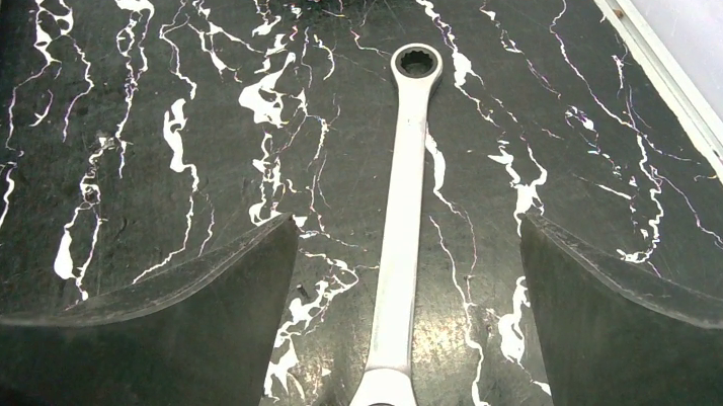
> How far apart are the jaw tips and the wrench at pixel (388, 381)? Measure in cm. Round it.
Close to 8 centimeters.
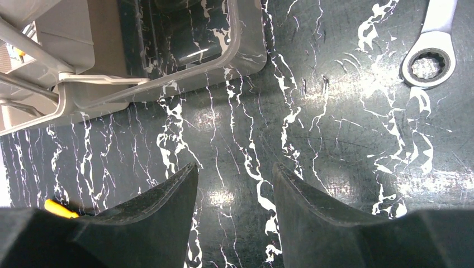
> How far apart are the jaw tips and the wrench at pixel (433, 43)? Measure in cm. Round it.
Close to 20 centimeters.
